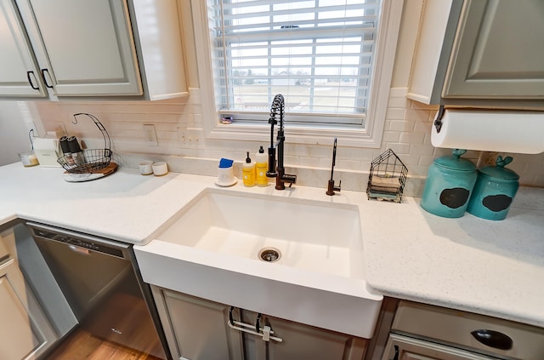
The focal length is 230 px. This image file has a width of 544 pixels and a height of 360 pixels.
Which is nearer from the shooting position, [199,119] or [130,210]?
[130,210]

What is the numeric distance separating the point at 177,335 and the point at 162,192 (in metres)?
0.70

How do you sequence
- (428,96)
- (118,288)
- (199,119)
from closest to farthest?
(428,96) → (118,288) → (199,119)

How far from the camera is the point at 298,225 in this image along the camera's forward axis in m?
1.26

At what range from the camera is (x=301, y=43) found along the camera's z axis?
1.18m

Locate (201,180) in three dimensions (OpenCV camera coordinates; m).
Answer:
(-0.42, 0.00, 1.41)

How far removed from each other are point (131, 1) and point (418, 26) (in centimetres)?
115

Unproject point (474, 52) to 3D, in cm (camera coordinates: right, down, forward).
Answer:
(60, -38, 69)

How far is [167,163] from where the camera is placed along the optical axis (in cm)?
151

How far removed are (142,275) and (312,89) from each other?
118 cm

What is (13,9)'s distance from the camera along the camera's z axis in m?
1.04

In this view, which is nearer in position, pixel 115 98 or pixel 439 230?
pixel 439 230

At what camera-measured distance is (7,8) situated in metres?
1.05

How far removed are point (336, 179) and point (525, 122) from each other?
27.9 inches

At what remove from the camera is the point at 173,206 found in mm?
1115

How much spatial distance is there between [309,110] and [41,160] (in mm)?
1826

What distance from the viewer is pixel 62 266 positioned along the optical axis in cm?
117

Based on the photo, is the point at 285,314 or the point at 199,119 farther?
the point at 199,119

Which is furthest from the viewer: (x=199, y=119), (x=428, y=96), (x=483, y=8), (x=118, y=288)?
(x=199, y=119)

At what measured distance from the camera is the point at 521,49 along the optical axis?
66 centimetres

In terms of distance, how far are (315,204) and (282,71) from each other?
2.38 feet

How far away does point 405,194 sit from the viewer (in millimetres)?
1190

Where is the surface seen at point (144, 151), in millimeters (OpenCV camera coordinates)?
(-850, -192, 1554)
